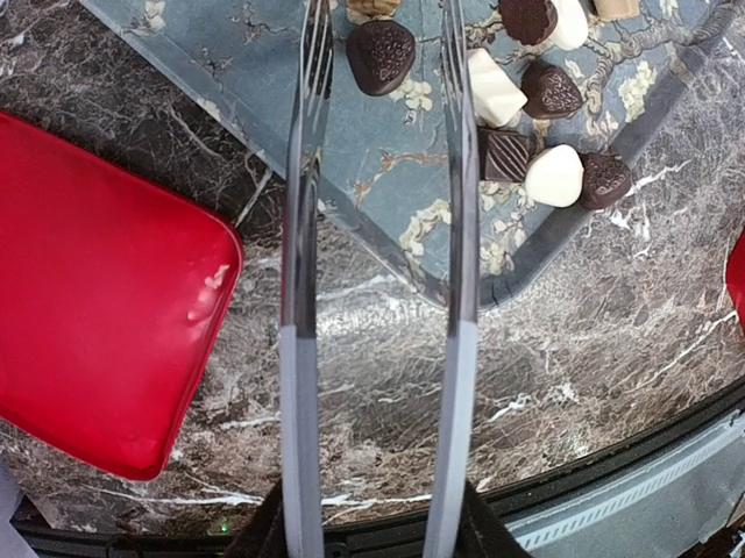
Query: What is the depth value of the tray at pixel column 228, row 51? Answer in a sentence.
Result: Seen from the camera, the tray at pixel column 228, row 51 lies at a depth of 0.15 m.
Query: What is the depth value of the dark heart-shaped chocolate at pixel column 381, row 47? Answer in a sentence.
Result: Seen from the camera, the dark heart-shaped chocolate at pixel column 381, row 47 lies at a depth of 0.14 m.
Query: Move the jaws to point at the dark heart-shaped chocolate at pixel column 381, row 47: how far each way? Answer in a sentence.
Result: In the plane normal to the approach direction, the tool must move to align with the dark heart-shaped chocolate at pixel column 381, row 47 by 0.00 m to the right and 0.12 m up.
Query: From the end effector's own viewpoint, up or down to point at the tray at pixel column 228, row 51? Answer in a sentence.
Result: In the camera picture, the vertical way to aim at the tray at pixel column 228, row 51 is up.
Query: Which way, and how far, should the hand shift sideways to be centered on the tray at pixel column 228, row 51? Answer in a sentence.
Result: Laterally, the tray at pixel column 228, row 51 lies away from the gripper tips by 0.06 m to the left.
